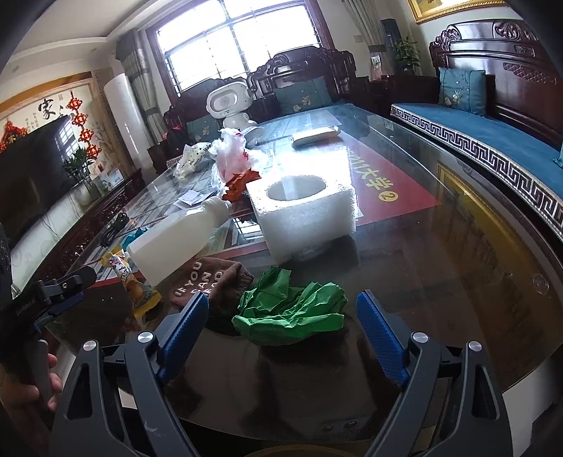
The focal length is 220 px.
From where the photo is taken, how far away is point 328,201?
0.17m

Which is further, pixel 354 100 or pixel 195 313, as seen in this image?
pixel 354 100

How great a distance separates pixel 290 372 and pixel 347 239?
0.429ft

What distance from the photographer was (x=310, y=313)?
11.6cm

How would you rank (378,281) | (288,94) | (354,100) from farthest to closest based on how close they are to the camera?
(288,94) → (354,100) → (378,281)

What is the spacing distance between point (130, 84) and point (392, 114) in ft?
9.37

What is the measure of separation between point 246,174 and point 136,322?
252mm

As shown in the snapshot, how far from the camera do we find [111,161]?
1928 mm

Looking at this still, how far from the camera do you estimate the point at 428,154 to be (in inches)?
11.46

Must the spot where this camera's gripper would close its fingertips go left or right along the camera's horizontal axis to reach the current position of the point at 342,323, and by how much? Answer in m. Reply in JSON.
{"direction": "right", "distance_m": 0.033}

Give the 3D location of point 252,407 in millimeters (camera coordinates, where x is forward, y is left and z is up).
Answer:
(104, 18, -108)

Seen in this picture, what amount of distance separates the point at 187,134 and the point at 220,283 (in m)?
2.38

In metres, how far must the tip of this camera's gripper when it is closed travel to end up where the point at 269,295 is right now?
0.02

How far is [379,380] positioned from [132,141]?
2.90m

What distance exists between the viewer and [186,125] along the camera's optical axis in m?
2.06

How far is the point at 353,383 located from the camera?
0.10m

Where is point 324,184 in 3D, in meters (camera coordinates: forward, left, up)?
(0.193, -0.041, 0.047)

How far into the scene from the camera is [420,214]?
192mm

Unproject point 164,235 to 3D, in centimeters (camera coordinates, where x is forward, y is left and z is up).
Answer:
(20.6, 12.2, 0.0)

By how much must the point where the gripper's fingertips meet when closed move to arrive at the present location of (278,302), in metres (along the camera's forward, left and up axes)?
(0.009, 0.002, -0.008)

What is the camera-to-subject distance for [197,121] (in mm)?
2029

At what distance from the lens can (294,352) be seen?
0.426ft

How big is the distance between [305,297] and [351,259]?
2.76 inches

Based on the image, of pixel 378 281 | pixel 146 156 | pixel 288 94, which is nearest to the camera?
pixel 378 281

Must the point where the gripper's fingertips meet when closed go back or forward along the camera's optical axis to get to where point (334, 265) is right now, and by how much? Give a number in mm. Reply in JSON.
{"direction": "forward", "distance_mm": 50}

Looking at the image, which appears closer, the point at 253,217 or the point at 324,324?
the point at 324,324
